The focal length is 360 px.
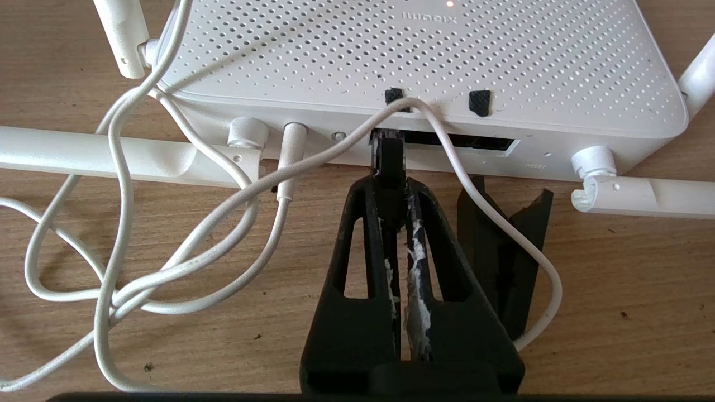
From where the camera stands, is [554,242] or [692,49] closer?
[554,242]

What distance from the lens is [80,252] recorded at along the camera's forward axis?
144mm

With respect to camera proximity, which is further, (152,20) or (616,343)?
(152,20)

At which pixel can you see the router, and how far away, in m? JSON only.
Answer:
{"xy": [424, 56], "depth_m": 0.153}

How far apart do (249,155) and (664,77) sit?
18.6 cm

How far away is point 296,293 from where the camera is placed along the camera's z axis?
0.146 meters

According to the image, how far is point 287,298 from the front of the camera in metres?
0.145

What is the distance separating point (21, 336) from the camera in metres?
0.133

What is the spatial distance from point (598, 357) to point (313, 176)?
5.58 inches

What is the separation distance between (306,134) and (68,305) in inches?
4.47

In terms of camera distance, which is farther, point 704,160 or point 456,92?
point 704,160

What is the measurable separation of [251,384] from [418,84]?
0.132 meters

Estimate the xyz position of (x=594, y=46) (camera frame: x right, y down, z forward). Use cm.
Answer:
(10.8, -7.4, 16.3)

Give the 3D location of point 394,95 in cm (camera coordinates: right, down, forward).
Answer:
(1.5, -4.4, 14.2)

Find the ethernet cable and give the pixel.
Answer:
[388,159]

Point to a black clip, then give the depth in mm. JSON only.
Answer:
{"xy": [503, 252], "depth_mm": 139}

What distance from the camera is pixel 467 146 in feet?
0.527

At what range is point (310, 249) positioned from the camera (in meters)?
0.154

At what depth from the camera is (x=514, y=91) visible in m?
0.150

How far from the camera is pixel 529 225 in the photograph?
5.64 inches
